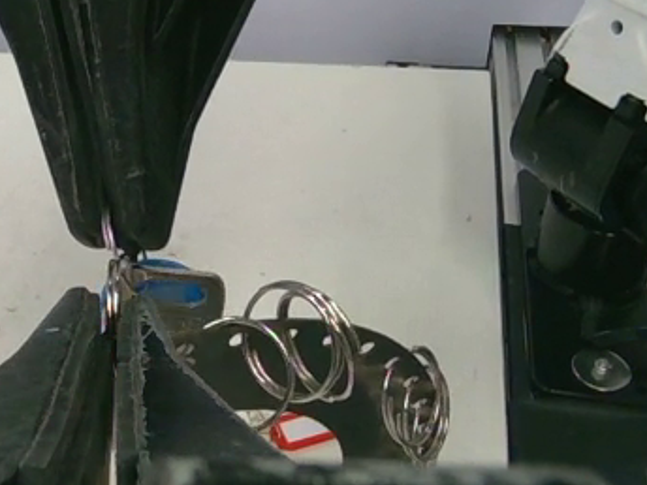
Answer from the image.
The distance between the lens and the point at <450, 346> is 521mm.
The distance between the lens and the point at <177, 390> is 95mm.
The distance between the lens and the point at <559, 226> is 517mm.
The distance between the lens and the point at <544, 2> is 760mm.
